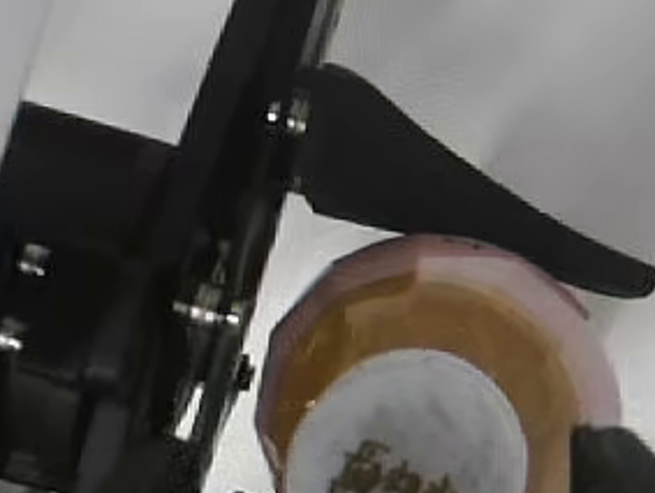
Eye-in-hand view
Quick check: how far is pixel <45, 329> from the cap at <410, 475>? 7 cm
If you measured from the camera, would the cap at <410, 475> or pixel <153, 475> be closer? Pixel <153, 475>
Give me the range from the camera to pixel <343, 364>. 18 cm
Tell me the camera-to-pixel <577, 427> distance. 12 cm
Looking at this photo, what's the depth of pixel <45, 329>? 18 cm
